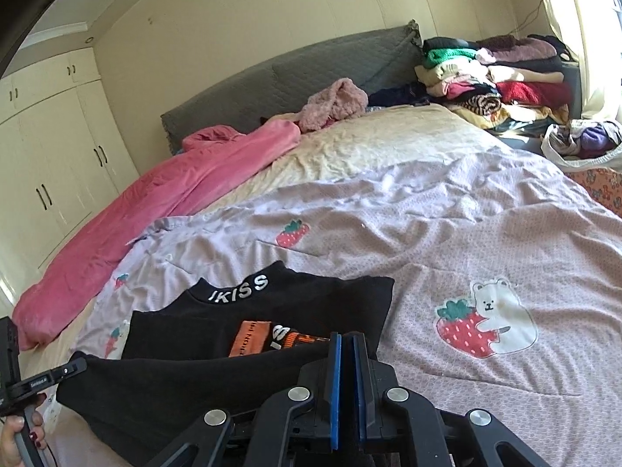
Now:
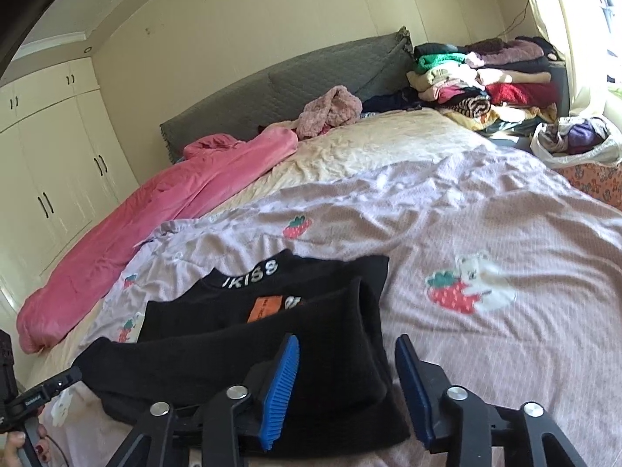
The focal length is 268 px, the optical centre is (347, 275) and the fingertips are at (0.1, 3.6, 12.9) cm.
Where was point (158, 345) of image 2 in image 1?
[141, 366]
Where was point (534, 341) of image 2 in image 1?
[554, 392]
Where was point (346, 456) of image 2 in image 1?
out of view
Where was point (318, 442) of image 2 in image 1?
out of view
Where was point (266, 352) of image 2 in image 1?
[249, 399]
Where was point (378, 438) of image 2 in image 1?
out of view
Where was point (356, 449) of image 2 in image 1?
out of view
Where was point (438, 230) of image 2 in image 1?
[451, 248]
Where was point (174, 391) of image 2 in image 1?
[153, 427]
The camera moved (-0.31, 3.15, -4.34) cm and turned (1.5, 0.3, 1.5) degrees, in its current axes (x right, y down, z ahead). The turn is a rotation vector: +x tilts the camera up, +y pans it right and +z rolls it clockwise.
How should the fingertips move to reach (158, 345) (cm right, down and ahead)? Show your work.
Match in image 1: (141, 366)
Lens distortion: too large to triangulate
Depth by eye ≈ 24.1 cm
Right of the camera ≈ -21.3 cm
Down from the camera ≈ 7.9 cm
Offset = (right, down, depth) - fingertips = (-21.3, 7.9, 24.1) - (0.1, 3.6, 12.9) = (-21.4, 4.3, 11.2) cm
Would the fingertips close on that exact spot? no
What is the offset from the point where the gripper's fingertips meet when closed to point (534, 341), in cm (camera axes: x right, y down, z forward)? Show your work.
Match in image 1: (554, 392)
Lens distortion: too large to triangulate
Depth by eye ≈ 18.4 cm
Right of the camera ≈ 16.1 cm
Down from the camera ≈ 5.7 cm
Offset = (right, down, depth) - fingertips = (16.1, 5.7, 18.4) - (0.1, 3.6, 12.9) = (16.0, 2.1, 5.5) cm
Would the fingertips close on that exact spot? no
